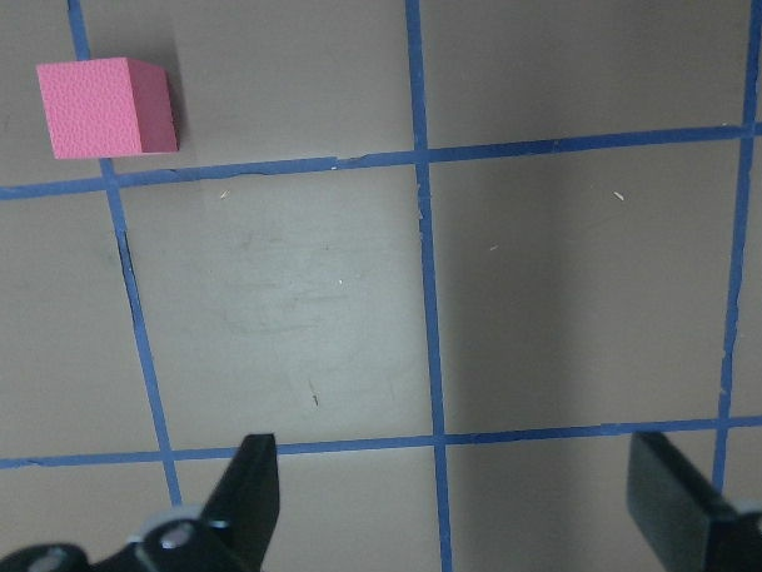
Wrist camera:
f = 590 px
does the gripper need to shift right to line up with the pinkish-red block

no

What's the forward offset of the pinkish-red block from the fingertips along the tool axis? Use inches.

9.2 in

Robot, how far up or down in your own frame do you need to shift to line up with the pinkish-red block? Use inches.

up by 4.5 in

